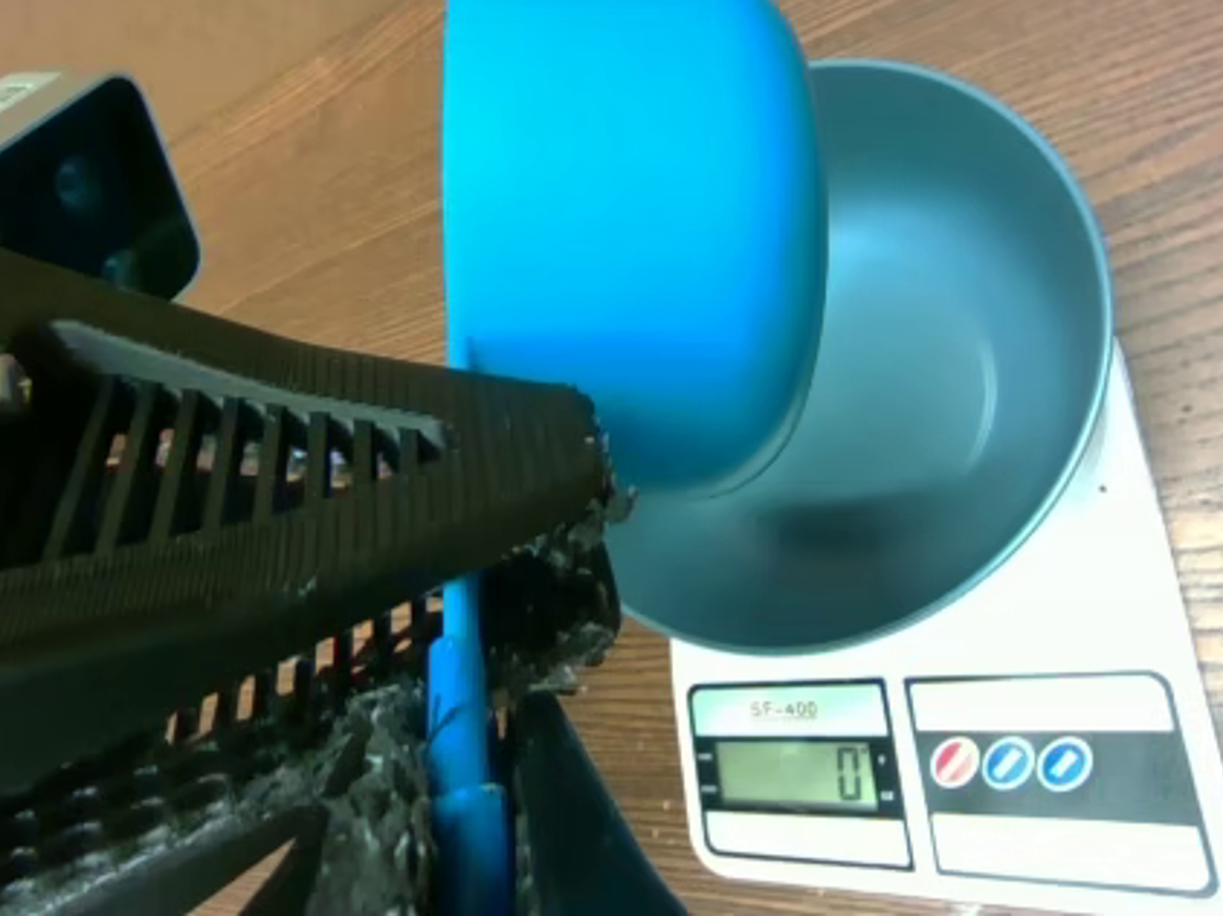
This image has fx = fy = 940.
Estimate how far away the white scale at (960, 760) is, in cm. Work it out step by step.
True size ~ 15.4 cm
Edge pixels: (682, 753), (1186, 630)
Size in pixels = sqrt((1186 - 682)**2 + (753 - 630)**2) = 519 px
Distance = focal length * true size / size in pixels = 940 * 15.4 / 519 = 27.9 cm
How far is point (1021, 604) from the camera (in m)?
0.27
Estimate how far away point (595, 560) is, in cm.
11.0
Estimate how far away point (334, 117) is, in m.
0.60
